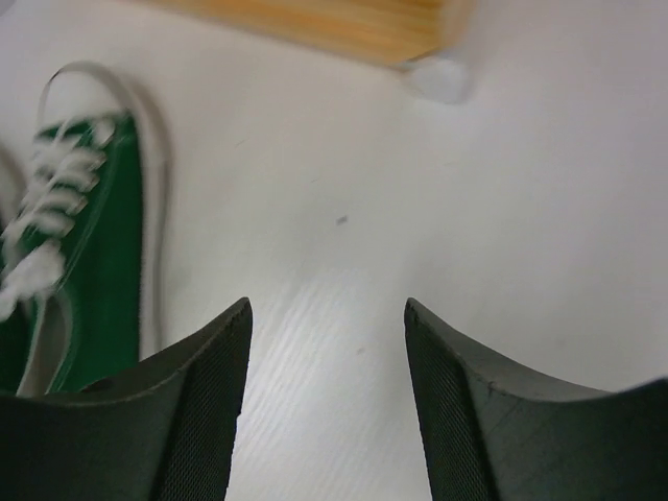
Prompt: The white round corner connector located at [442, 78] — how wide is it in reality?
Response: 3.0 centimetres

